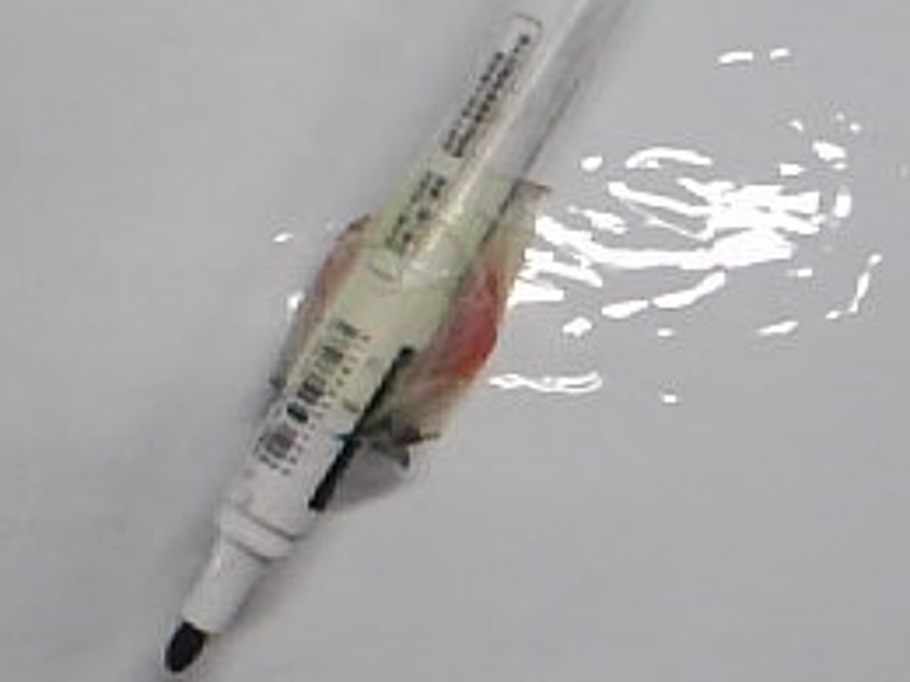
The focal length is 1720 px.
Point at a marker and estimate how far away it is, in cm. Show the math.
Pixel: (386, 306)
Edge pixels: (361, 239), (457, 297)
Size in the image = sqrt((457 - 361)^2 + (297 - 239)^2) = 112 px
Physical size ≈ 1.7 cm
Depth = focal length * physical size / size in the image = 1720 * 1.7 / 112 = 26.1 cm
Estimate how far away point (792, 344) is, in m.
0.292
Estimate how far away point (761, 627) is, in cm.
29.6
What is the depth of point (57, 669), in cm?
27.0
